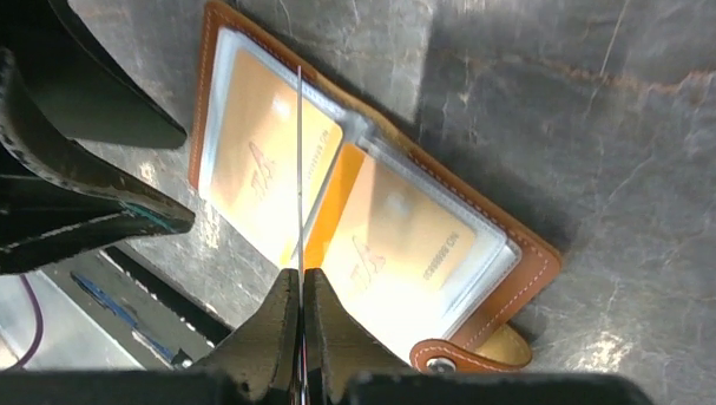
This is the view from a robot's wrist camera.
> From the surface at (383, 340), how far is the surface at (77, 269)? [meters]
0.355
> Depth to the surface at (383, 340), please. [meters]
0.208
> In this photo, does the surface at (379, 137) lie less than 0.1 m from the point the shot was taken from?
Nope.
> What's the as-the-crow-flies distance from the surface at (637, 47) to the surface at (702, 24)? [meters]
0.012
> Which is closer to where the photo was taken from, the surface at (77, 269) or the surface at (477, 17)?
surface at (477, 17)
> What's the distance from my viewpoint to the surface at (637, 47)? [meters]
0.127
